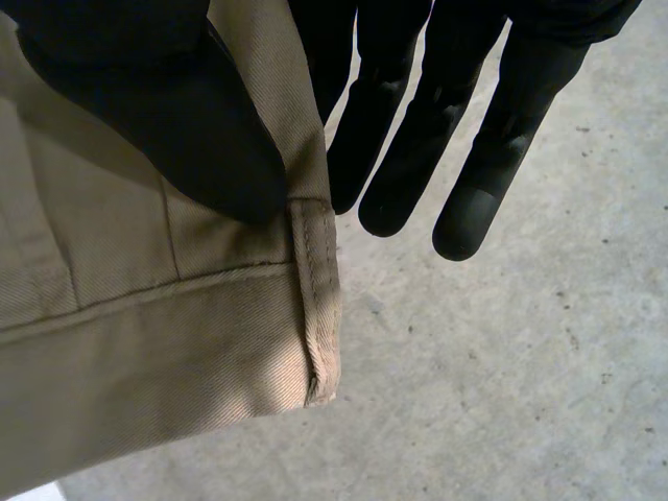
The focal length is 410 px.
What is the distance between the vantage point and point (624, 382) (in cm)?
66.4

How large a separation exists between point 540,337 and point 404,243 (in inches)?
10.71

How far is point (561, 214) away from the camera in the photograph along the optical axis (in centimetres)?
71.6

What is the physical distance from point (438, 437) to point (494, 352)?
164 mm

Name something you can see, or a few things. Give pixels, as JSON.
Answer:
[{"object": "trousers", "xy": [158, 324]}]

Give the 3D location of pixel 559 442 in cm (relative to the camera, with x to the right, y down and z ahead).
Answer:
(36.5, 31.0, 64.8)

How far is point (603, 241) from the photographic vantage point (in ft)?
2.317

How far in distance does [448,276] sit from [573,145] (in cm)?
33.6

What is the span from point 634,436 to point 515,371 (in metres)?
0.209

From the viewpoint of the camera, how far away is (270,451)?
2.120ft

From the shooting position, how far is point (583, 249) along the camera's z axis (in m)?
0.704

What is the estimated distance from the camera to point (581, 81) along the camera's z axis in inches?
30.00

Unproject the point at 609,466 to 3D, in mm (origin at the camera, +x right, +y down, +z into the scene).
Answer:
(439, 345, 642)

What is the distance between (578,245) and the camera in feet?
2.314

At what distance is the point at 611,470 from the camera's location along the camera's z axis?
25.21 inches
